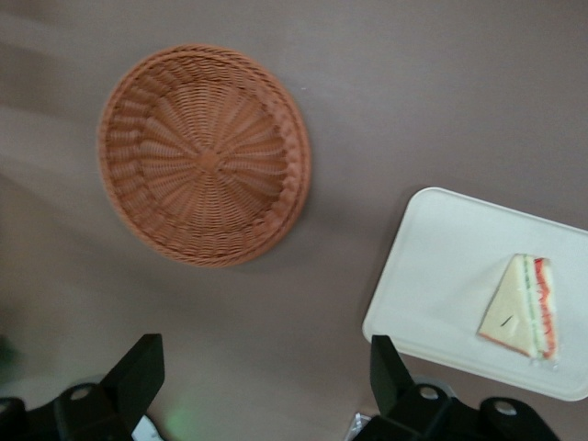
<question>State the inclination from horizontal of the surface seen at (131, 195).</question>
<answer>Around 57 deg</answer>
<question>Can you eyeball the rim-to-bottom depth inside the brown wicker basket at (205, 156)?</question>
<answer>Around 1.9 inches</answer>
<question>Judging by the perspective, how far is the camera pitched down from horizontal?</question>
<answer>Around 75 deg</answer>
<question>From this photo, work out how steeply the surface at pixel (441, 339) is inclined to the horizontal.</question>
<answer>Around 0 deg</answer>
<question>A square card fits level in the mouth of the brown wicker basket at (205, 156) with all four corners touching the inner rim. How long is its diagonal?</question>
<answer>Around 10.8 inches</answer>
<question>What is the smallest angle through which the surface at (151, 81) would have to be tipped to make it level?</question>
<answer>Around 59 deg</answer>
